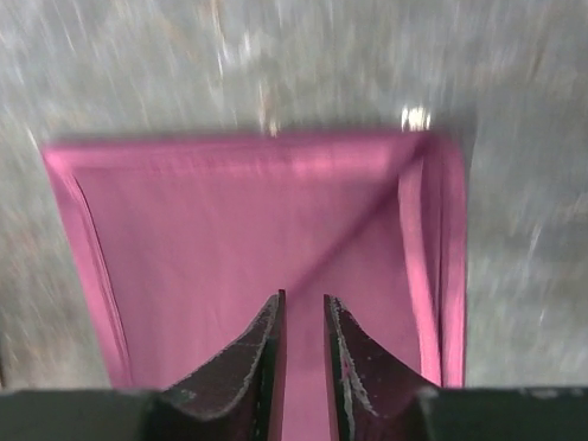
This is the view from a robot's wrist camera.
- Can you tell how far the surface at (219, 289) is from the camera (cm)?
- 24.7 centimeters.
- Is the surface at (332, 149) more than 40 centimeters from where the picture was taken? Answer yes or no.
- No.
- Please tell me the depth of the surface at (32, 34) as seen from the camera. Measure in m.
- Maybe 0.275 meters.
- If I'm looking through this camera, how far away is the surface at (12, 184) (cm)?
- Depth: 34.7 centimeters.
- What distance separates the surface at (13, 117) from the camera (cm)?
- The depth is 31.7 centimeters.
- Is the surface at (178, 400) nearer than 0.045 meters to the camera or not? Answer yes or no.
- No.
